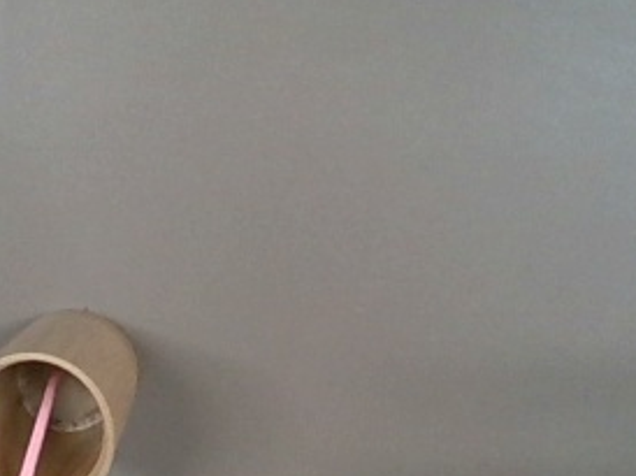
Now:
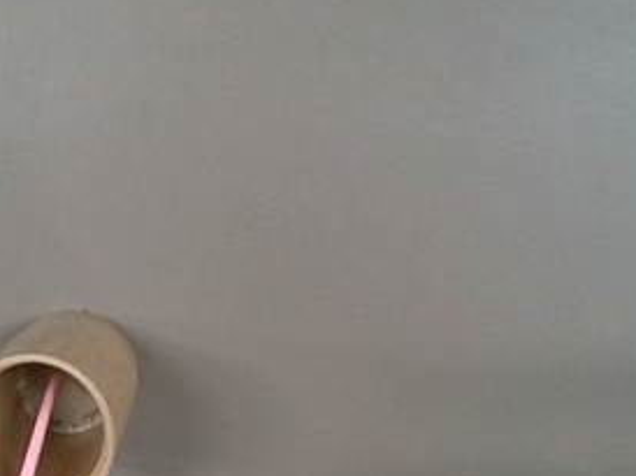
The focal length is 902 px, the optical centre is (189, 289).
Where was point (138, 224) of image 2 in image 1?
[137, 223]
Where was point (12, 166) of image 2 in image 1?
[12, 165]
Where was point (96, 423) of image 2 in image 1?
[96, 422]
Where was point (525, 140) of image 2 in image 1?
[524, 139]
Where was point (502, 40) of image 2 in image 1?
[501, 39]
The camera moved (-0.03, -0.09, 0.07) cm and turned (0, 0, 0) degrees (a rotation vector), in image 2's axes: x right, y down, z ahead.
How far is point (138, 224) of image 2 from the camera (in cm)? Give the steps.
Match in image 1: (137, 223)
Lens distortion: small
With the camera's turn undone = (137, 223) rotated by (0, 0, 0) degrees = (137, 223)
Disparity in x = 137 - 138 = -1 px, too small to triangulate
Estimated depth ≈ 52.8 cm
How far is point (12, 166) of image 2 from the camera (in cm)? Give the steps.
Match in image 1: (12, 165)
Lens distortion: small
With the camera's turn undone = (12, 165) rotated by (0, 0, 0) degrees = (12, 165)
Disparity in y = 165 - 166 = -1 px, too small to triangulate
Estimated depth ≈ 52.6 cm
